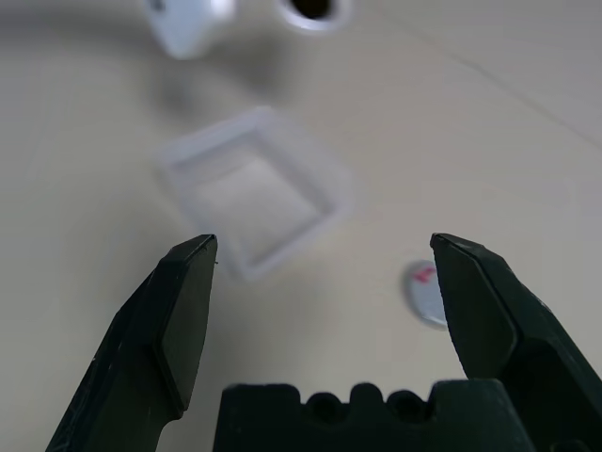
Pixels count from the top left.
spatial distance point 366,94 to the box located at 253,193 (cm): 19.6
depth reading for the box located at 253,193 (cm): 30.9
distance from camera to point 565,419 (cm): 7.0
